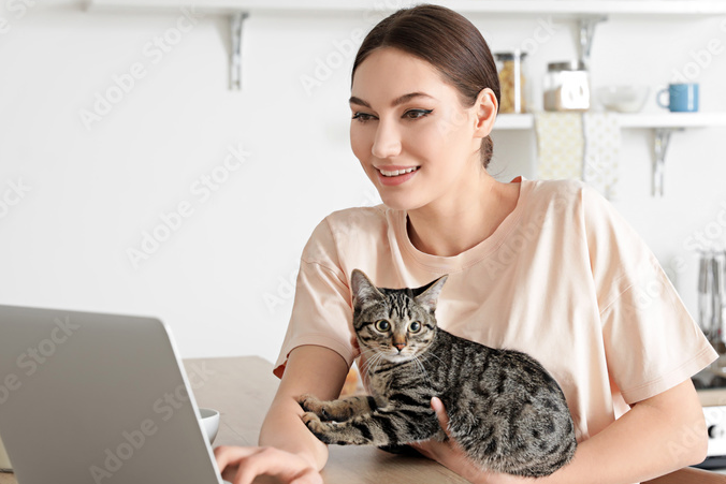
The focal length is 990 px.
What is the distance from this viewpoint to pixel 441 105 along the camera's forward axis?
1350 millimetres

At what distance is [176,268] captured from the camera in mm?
2961

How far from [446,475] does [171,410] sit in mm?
435

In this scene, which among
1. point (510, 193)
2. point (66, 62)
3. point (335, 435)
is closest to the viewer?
point (335, 435)

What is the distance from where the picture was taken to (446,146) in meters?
1.35

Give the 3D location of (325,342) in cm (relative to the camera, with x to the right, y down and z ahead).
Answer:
(-5, 14, 141)

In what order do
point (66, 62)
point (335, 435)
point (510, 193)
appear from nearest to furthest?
point (335, 435) < point (510, 193) < point (66, 62)

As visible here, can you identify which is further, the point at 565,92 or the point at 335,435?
the point at 565,92

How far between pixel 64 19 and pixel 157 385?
7.55 feet

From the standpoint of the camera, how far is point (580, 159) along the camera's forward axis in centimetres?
290

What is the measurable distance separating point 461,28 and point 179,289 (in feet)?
5.80

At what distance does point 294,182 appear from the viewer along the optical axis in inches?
118

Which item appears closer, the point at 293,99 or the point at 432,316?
the point at 432,316

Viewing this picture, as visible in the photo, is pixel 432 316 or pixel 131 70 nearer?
pixel 432 316

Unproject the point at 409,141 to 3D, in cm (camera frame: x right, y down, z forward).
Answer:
(6, -14, 134)

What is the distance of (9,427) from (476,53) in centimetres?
80

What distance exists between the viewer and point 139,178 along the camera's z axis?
115 inches

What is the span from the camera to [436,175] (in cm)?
135

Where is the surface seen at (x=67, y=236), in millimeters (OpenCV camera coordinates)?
(-846, -15, 2898)

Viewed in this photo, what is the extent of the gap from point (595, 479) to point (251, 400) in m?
0.71

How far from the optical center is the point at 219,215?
9.78ft

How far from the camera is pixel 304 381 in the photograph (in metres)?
1.37

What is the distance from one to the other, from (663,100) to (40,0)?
1872 mm
